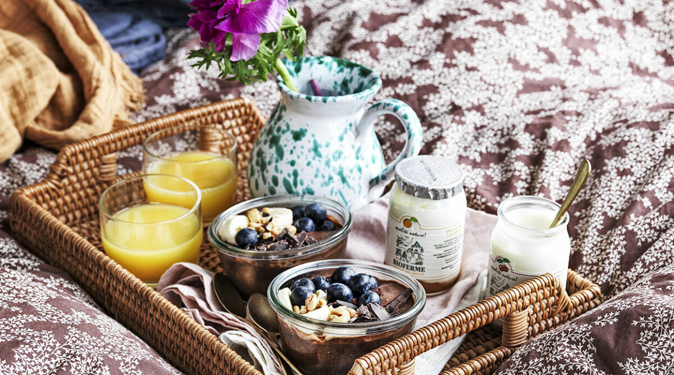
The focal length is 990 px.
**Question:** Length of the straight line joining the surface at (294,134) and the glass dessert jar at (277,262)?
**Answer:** Approximately 13.9cm

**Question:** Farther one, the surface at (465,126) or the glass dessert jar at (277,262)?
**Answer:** The surface at (465,126)

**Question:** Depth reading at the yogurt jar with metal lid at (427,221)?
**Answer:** Approximately 77.7cm

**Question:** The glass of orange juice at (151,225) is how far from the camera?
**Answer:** Approximately 82.3cm

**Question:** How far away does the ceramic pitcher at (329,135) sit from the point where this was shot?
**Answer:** Approximately 86.5cm

